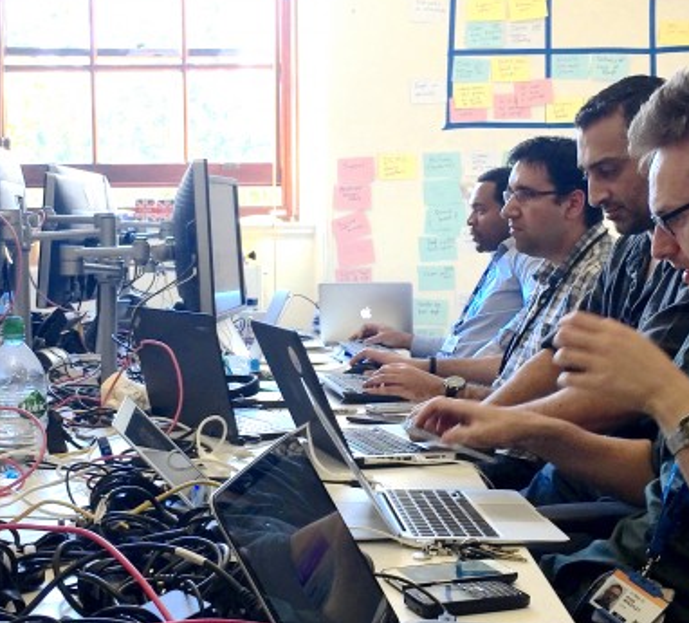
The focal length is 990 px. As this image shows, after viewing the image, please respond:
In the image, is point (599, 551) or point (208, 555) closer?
point (208, 555)

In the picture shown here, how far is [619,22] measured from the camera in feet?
12.8

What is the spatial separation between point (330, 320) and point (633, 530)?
241 cm

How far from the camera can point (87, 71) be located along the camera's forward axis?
4225 mm

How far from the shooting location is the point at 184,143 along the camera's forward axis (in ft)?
14.1

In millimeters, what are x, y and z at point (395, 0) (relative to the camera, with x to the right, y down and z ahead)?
(202, -1222, 3927)

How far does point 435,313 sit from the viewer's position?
4.01 m

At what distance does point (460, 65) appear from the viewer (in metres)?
3.93

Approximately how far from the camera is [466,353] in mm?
3296

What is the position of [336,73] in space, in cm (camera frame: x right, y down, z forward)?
(-3, -94, 394)

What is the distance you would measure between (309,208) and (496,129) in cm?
84

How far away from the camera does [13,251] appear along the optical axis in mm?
2235

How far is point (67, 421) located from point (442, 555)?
3.22 feet

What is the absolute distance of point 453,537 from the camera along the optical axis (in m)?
1.22

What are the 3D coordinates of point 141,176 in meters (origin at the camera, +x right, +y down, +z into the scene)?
(-0.87, -0.58, 4.25)

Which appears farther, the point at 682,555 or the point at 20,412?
the point at 20,412

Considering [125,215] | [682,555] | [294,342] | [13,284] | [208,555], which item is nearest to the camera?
[208,555]

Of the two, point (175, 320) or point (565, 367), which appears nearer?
point (565, 367)

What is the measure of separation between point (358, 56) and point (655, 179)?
275cm

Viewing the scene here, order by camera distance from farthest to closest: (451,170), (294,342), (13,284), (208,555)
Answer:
(451,170) > (13,284) > (294,342) > (208,555)

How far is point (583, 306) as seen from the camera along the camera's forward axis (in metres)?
2.22

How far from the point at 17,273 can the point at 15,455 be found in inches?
26.8

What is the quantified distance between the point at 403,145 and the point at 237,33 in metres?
0.95
